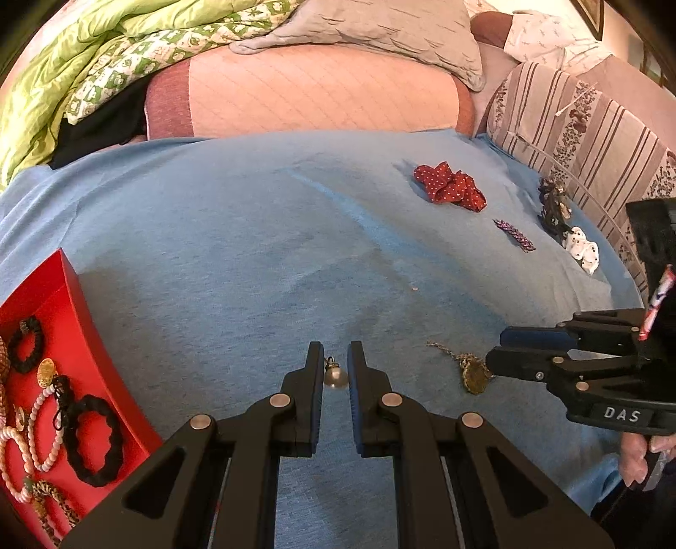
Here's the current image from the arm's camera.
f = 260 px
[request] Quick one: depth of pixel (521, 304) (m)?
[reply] 0.21 metres
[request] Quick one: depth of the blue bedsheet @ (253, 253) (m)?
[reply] 0.20 metres
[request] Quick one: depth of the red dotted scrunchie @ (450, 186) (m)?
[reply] 0.28 metres
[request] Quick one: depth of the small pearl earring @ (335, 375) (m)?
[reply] 0.12 metres
